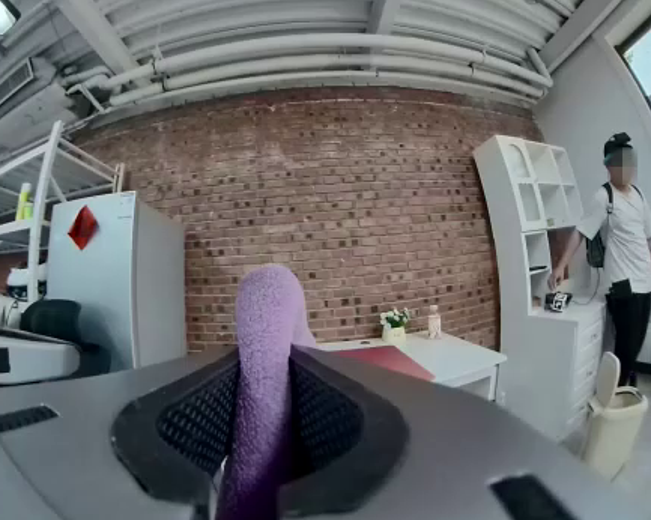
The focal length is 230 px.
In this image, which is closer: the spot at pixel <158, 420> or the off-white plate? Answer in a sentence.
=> I can't tell, because I don't see any off-white plate.
